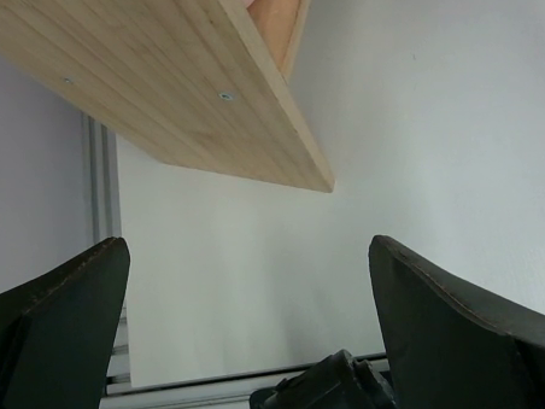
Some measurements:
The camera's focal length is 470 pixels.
Q1. Can you tell how far the spot at pixel [250, 118] is from the camera?
A1. ~31.9 centimeters

Q2. Which is at a greater distance from the camera, the spot at pixel [352, 34] or the spot at pixel [66, 59]?
A2. the spot at pixel [352, 34]

Q3. need distance the spot at pixel [414, 129] to the spot at pixel [66, 59]
A3. ~32.2 centimeters

